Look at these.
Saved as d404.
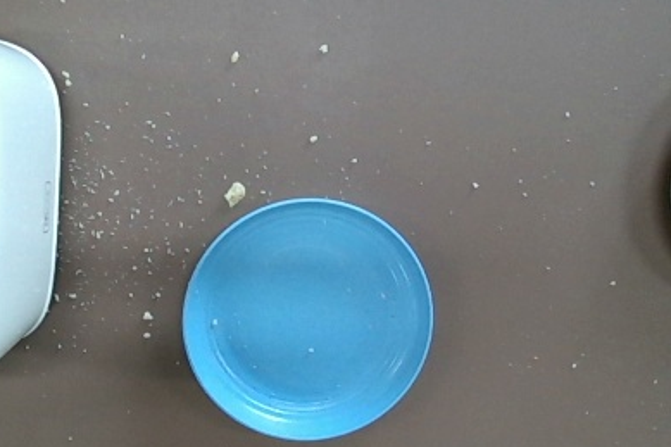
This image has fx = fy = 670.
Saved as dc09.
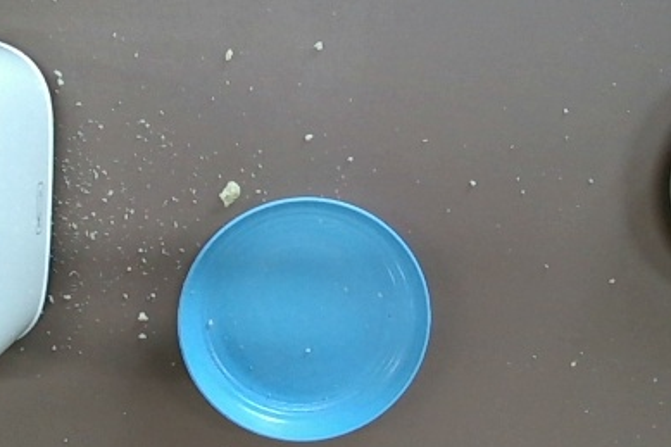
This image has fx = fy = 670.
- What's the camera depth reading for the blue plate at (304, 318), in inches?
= 21.3
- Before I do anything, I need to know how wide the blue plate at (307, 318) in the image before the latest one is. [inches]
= 7.9
